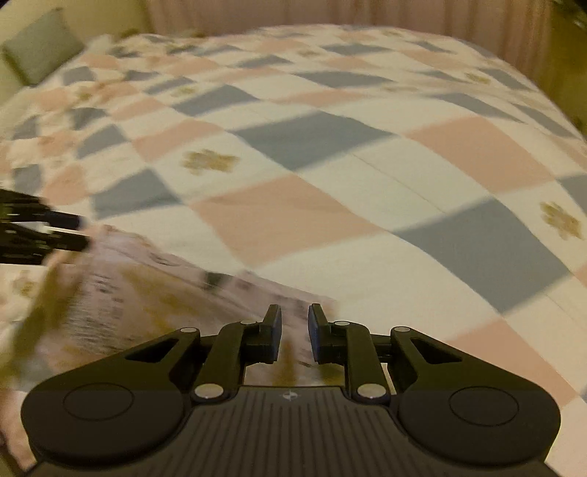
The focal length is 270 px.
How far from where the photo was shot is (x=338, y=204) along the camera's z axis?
27.2 cm

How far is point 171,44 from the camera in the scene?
2.876 ft

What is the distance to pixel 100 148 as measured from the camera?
0.433 m

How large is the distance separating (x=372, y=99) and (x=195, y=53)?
751mm

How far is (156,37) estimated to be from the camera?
88.9 cm

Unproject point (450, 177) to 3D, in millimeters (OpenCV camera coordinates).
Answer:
(174, -74, 254)

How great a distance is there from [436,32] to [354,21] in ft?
2.329

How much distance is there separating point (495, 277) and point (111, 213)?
1.468ft

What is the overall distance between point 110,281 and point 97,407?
210 mm

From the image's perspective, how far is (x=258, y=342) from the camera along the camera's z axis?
0.296ft

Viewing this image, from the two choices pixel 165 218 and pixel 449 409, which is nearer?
pixel 449 409

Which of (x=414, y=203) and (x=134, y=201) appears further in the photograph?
(x=134, y=201)

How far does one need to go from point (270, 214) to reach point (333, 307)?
0.121 metres

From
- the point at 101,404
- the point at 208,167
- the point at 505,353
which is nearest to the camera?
the point at 101,404

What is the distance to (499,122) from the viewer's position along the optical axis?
26.8 centimetres

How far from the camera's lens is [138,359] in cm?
6.7

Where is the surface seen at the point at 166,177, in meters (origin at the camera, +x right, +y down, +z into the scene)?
(-0.169, -0.093, 0.336)

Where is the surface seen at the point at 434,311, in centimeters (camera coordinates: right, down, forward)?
(11.3, 5.2, 18.9)

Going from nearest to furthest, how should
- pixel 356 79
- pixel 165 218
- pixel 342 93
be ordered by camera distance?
pixel 165 218 → pixel 342 93 → pixel 356 79

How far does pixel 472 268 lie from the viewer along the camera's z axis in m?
0.205

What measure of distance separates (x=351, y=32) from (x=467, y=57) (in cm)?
39.6

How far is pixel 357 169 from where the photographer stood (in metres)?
0.288

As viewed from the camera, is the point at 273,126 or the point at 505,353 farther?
the point at 273,126
